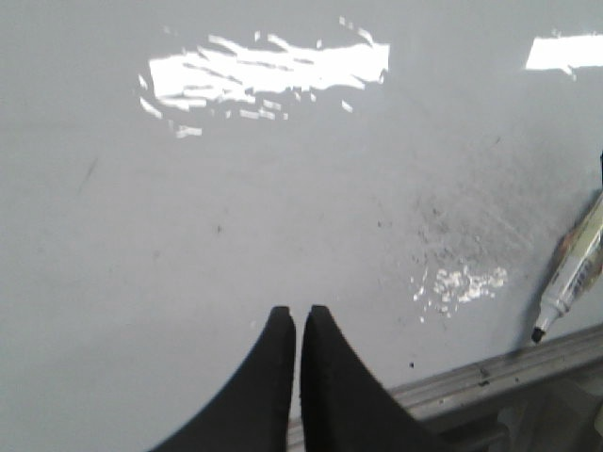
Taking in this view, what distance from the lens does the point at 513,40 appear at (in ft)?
1.047

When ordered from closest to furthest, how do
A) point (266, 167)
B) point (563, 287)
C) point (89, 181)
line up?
point (89, 181) → point (266, 167) → point (563, 287)

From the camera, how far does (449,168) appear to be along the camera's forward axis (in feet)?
0.924

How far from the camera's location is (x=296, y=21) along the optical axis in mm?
268

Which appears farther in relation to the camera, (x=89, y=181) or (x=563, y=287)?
(x=563, y=287)

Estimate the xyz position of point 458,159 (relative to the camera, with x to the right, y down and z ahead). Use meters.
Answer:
(0.095, -0.029, 0.285)

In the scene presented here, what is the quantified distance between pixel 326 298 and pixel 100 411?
11.2 cm

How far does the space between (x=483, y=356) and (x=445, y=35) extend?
19.8 cm

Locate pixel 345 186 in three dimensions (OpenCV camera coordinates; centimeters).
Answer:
(2.4, -1.1, 25.7)

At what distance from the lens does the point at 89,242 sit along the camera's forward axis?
0.209 meters

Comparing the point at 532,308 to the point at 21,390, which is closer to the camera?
the point at 21,390

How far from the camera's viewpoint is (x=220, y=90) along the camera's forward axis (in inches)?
9.62

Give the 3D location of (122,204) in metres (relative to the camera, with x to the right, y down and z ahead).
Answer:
(-0.084, -0.001, 0.217)

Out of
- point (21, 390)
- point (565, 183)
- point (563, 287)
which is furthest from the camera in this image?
point (565, 183)

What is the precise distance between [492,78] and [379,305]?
0.171 metres

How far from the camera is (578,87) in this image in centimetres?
33.0

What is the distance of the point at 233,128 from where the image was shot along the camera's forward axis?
0.242 metres

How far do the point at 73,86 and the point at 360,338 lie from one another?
7.34 inches

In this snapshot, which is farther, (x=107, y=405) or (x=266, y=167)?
(x=266, y=167)

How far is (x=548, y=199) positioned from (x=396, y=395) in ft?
0.533

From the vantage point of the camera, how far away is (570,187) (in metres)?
0.309

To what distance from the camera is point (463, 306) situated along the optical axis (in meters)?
0.263

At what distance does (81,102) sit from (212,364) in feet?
0.450
